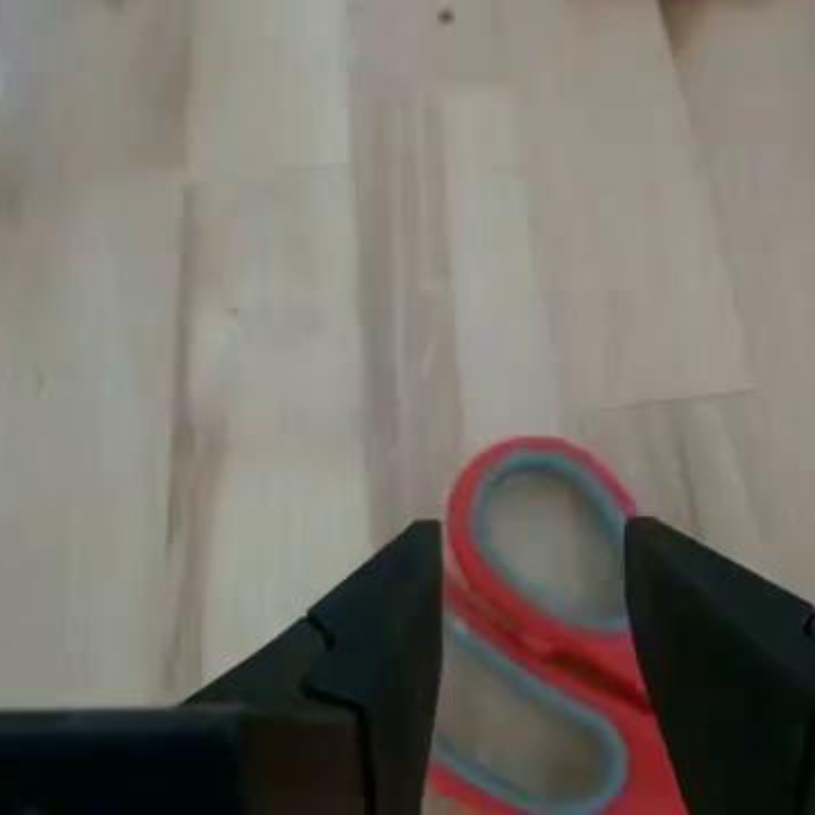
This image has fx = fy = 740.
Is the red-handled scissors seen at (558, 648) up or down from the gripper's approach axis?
down
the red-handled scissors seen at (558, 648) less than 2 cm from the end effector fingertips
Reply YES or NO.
NO
